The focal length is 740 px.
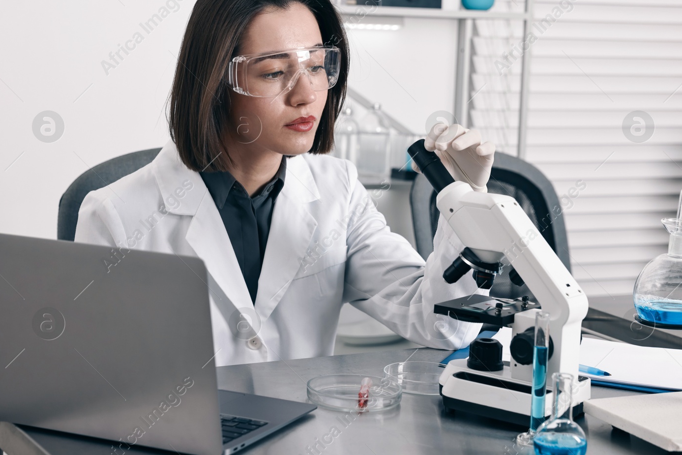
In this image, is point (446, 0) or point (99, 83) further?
point (446, 0)

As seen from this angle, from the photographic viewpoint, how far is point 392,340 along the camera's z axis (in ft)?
10.2

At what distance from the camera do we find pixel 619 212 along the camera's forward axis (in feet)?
12.0

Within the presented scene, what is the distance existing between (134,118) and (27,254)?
1850 millimetres

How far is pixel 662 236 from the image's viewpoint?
12.3ft

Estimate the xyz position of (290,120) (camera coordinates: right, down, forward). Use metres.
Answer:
(-0.10, -0.21, 1.45)

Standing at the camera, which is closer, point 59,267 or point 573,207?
point 59,267

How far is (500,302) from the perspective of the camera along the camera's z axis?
1.05 meters

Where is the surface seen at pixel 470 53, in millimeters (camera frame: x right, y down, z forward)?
(588, -789, 3363)

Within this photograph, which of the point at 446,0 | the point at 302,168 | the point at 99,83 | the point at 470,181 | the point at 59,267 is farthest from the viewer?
the point at 446,0

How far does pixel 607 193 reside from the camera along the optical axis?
361cm

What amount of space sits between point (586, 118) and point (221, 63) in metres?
2.51

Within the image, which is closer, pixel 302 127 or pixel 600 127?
pixel 302 127

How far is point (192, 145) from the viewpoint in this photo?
1.53 m

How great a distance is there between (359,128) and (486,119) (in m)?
0.65

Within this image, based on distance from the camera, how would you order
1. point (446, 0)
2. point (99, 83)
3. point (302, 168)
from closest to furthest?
point (302, 168) → point (99, 83) → point (446, 0)

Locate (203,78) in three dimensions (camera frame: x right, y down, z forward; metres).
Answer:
(-0.28, -0.30, 1.50)

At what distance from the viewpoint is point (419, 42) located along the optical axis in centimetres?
331

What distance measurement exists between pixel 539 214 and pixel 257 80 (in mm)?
900

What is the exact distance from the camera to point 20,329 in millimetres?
923

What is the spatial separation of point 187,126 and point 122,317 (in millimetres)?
768

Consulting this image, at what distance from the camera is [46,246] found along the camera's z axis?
0.87 metres

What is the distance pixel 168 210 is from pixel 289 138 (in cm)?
29
